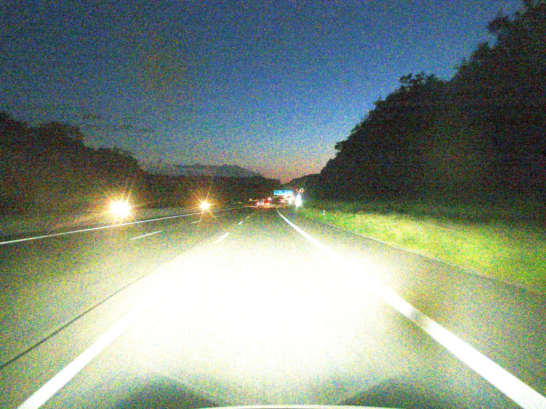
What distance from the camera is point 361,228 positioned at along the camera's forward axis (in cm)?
2995

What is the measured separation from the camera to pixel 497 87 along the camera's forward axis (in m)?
51.5

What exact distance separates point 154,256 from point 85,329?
893cm

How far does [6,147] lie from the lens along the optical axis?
6866 cm

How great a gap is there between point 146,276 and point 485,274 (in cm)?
746

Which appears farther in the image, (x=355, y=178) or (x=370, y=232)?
(x=355, y=178)

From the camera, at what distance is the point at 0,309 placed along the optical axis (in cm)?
788

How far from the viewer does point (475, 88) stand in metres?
57.1

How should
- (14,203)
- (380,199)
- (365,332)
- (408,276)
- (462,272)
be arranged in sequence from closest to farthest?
1. (365,332)
2. (408,276)
3. (462,272)
4. (380,199)
5. (14,203)

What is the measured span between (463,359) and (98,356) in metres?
3.72

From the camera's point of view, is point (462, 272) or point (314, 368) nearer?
point (314, 368)

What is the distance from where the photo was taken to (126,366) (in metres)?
5.26

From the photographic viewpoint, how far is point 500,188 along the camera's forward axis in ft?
79.3

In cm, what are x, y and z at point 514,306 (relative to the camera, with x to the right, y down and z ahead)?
(374, 150, 853)

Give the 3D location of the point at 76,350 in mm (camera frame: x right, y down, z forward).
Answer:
(-2040, 1453, 5750)

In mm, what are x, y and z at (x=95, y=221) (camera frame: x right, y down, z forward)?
(-11568, 1063, 35971)

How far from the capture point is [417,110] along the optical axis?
73.0m

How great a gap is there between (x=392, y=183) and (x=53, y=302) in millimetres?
50213

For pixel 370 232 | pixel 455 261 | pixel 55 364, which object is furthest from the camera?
pixel 370 232

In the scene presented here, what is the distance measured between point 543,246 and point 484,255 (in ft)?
7.13

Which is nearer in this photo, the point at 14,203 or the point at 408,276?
the point at 408,276

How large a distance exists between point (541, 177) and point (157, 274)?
50.7 ft

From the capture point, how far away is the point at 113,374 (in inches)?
200
